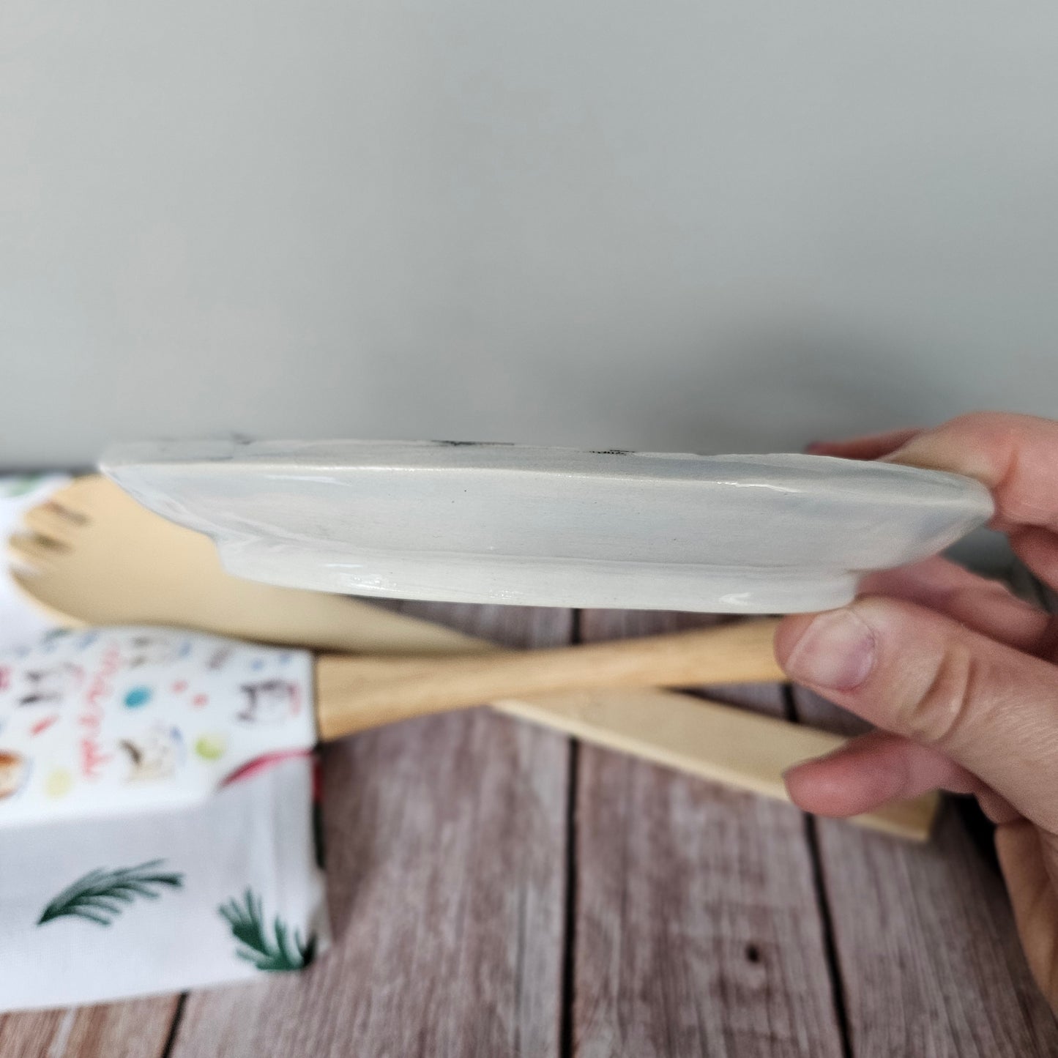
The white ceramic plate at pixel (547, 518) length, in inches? approx. 5.6 inches
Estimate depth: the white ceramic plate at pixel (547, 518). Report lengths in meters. approx. 0.180 meters
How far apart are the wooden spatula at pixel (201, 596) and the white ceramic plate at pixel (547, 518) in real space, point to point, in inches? approx. 8.0 inches
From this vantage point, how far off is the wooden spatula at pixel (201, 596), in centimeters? approx. 35.2 centimeters
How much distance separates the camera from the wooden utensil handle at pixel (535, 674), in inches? approx. 12.3 inches
